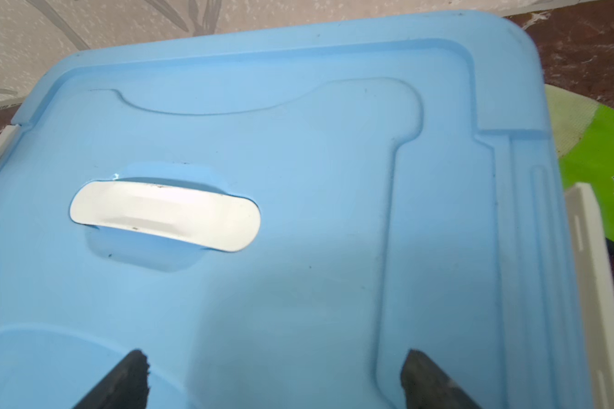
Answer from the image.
Prompt: Pushing the white handle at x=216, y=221 over toward the blue lid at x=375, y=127: right or left, camera view?
Response: right

Prompt: Drawing a vertical line through the white handle, how many of the blue lid and the white handle lie strictly to its left in the picture: one or none?
Response: none

Prompt: Moving your eyes downward from the top of the picture, which do you hit first: the blue lid or the white handle?
Response: the blue lid

